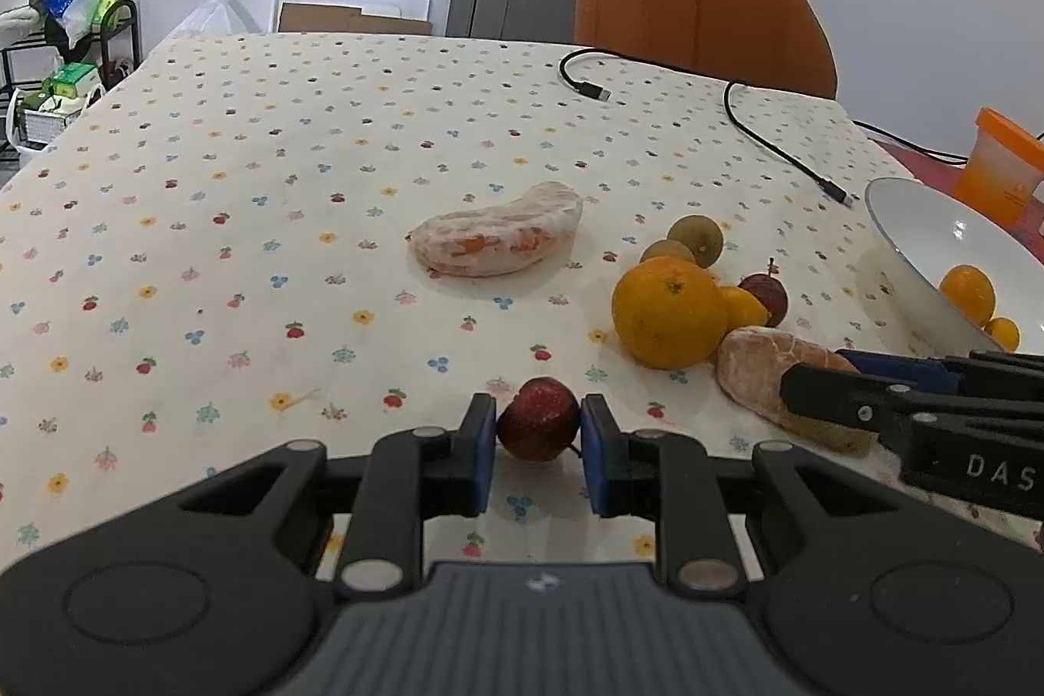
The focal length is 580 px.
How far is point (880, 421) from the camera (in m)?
0.148
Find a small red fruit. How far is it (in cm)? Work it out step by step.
Position in the image: (538, 419)
Edges: (538, 378), (538, 462)
Size in pixels = 462 - 378 = 84 px
Actual size ≈ 2.2 cm
Depth = focal length × actual size / size in pixels = 580 × 2.2 / 84 = 15.2 cm
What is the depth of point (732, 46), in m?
0.721
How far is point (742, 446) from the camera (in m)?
0.189
